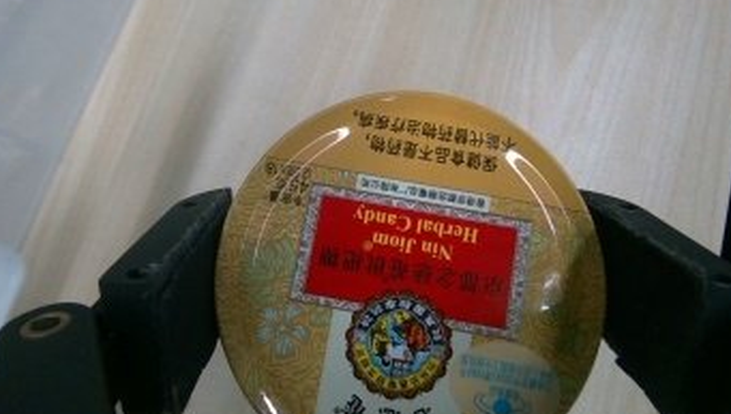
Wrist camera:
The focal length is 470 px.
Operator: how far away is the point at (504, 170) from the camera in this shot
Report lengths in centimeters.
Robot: Approximately 8.2 cm.
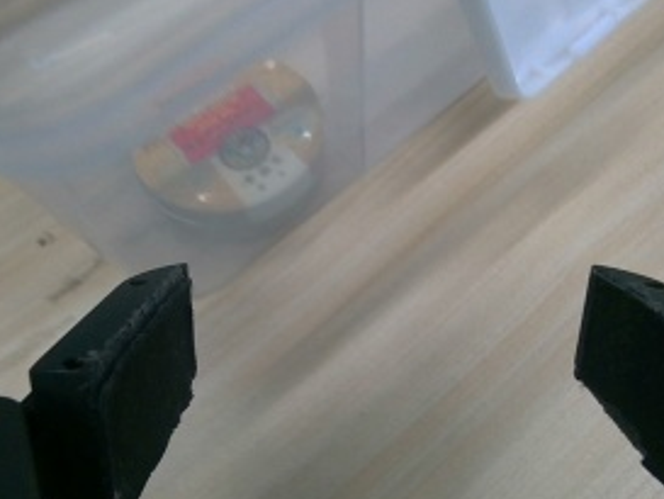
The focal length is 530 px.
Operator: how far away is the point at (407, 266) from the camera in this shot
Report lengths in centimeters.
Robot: Approximately 19.3 cm.
